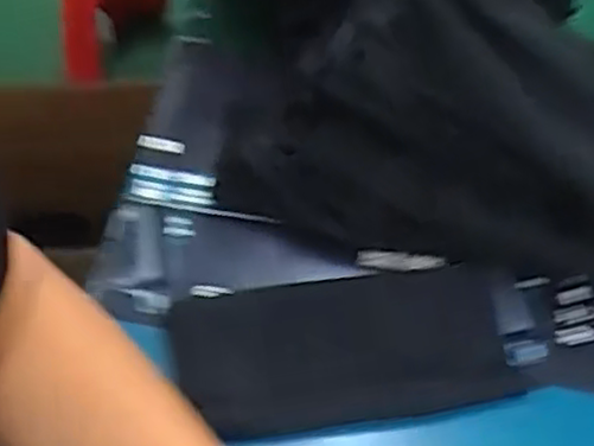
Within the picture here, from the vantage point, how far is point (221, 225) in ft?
1.547

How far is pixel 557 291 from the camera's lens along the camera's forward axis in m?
0.462

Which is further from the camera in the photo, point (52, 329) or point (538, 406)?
point (538, 406)

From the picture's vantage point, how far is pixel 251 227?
470 mm

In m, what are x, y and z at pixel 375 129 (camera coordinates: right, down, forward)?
(0.039, -0.048, 0.442)

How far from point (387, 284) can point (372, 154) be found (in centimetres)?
6.7

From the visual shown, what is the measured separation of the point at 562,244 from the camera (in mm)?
442

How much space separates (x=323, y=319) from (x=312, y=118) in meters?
0.105

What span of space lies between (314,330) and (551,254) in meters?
0.126

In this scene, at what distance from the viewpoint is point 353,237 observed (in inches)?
18.27

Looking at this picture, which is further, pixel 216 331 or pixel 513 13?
pixel 513 13

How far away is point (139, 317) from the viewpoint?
436mm

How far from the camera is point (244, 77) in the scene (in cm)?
48.8

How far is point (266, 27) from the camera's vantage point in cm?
48.4

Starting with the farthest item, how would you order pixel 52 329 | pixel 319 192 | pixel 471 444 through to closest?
pixel 319 192, pixel 471 444, pixel 52 329

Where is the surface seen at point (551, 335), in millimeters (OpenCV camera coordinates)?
(126, 56, 443)

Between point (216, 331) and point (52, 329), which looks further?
point (216, 331)

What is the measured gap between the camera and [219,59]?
1.701 feet

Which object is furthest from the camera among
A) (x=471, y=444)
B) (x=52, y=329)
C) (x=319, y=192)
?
(x=319, y=192)

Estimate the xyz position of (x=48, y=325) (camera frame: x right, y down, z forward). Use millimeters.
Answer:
(-105, 43, 345)

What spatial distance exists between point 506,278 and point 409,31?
13.6 centimetres

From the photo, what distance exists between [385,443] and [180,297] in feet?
0.414

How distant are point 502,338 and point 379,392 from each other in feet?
0.227
